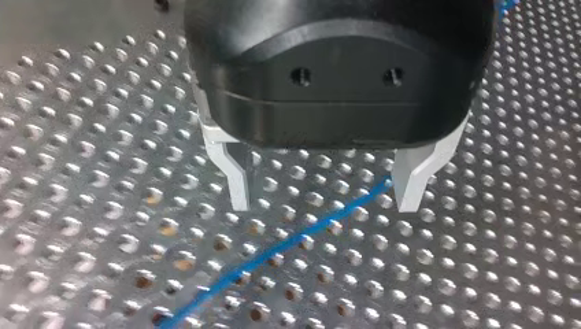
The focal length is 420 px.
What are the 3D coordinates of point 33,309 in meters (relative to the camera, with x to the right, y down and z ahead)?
(-0.112, 0.056, 0.178)

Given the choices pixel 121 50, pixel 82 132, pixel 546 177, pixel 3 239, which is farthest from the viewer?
pixel 546 177

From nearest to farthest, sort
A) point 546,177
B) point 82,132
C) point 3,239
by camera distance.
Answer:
1. point 3,239
2. point 82,132
3. point 546,177

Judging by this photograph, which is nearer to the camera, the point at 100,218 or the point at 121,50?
the point at 100,218

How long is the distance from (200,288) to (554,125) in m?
0.299

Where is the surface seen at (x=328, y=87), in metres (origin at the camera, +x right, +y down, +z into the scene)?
(0.006, -0.017, 0.079)

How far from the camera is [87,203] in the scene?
8.18 inches

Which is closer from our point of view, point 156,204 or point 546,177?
point 156,204

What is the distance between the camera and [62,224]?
20.0 centimetres

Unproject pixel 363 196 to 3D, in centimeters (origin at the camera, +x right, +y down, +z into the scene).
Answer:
(4.2, 1.2, 25.2)

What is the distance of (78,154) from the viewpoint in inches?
8.66

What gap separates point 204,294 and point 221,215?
42 mm

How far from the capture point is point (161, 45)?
272 mm

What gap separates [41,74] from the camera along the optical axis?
0.784ft

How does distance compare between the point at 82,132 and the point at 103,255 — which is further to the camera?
the point at 82,132

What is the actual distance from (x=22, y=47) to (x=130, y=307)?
0.559ft

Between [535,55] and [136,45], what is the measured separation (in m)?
0.337

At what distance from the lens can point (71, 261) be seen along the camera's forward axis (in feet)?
0.631

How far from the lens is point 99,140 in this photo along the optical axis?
22.7 cm

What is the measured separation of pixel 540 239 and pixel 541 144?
85 mm

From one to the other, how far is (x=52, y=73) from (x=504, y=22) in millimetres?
379

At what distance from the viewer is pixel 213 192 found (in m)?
0.228

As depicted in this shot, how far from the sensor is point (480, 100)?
0.324m
